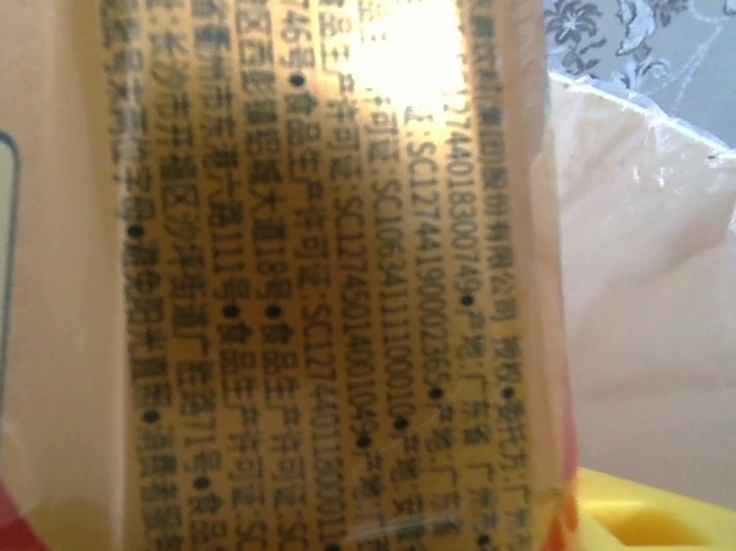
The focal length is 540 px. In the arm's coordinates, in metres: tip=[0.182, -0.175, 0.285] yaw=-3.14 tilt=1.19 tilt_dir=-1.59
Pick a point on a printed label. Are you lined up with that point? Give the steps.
Printed label: pixel (310, 289)
Where the gripper would land if lowered straight down: (303, 478)
Gap right in the picture ≈ -0.001 m
Gap up in the picture ≈ -0.001 m
Picture right, in the arm's axes = (cos(yaw), sin(yaw)) = (cos(-3.14), sin(-3.14)) = (-1.000, -0.002)
Picture up, in the arm's axes = (-sin(yaw), cos(yaw)) = (0.002, -1.000)
Move = gap right × picture right + gap up × picture up = -0.001 × (-1.000, -0.002) + (-0.001) × (0.002, -1.000) = (0.001, 0.001) m
Goal = tip + move = (0.182, -0.175) + (0.001, 0.001) = (0.183, -0.174) m
Distance to move = √(0.001² + 0.001²) = 0.001 m
Lined up (within 0.02 m)? 0.001 < 0.02, so yes
